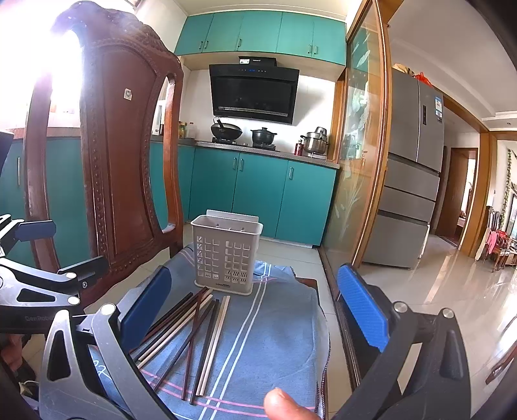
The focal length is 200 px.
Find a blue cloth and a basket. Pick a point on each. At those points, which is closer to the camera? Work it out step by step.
Blue cloth: pixel (273, 341), depth ≈ 29.0 cm
Basket: pixel (225, 238), depth ≈ 38.7 cm
Depths: 29.0 < 38.7
Closer to the camera: blue cloth
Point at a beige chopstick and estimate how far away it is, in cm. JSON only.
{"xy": [225, 307], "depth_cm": 36.9}
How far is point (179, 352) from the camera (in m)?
0.238
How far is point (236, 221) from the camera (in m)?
0.458
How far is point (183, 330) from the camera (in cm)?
28.6
